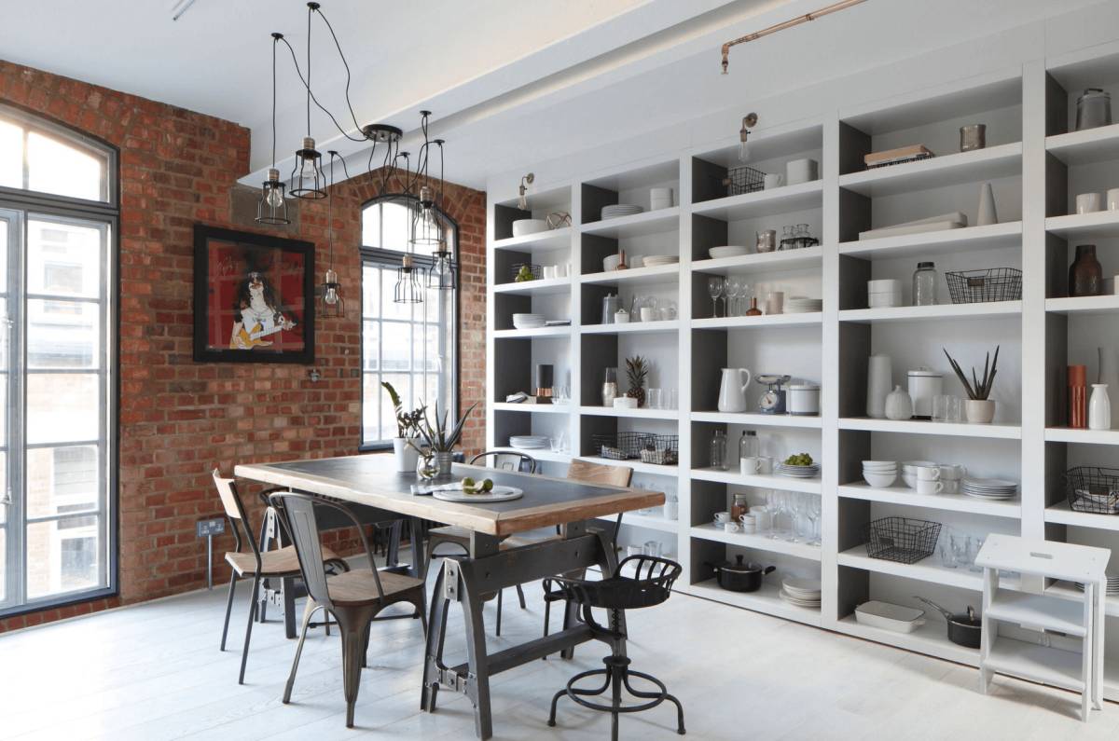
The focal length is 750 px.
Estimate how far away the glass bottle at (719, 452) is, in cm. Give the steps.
Opposite edges: (719, 429), (718, 470)
Actual span ≈ 25.6 cm
Span in pixels = √((719 − 718)² + (470 − 429)²) = 41 px
Depth = focal length × actual span ÷ span in pixels = 750 × 25.6 ÷ 41 = 468.3 cm
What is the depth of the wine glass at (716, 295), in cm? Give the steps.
Opposite edges: (716, 277), (717, 317)
Actual span ≈ 25.3 cm
Span in pixels = √((717 − 716)² + (317 − 277)²) = 40 px
Depth = focal length × actual span ÷ span in pixels = 750 × 25.3 ÷ 40 = 474.4 cm
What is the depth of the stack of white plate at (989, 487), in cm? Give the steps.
Opposite edges: (961, 488), (1017, 490)
Actual span ≈ 26.3 cm
Span in pixels = √((1017 − 961)² + (490 − 488)²) = 56 px
Depth = focal length × actual span ÷ span in pixels = 750 × 26.3 ÷ 56 = 352.2 cm
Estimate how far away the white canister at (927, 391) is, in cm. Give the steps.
Opposite edges: (925, 369), (925, 418)
Actual span ≈ 25.5 cm
Span in pixels = 418 − 369 = 49 px
Depth = focal length × actual span ÷ span in pixels = 750 × 25.5 ÷ 49 = 390.3 cm
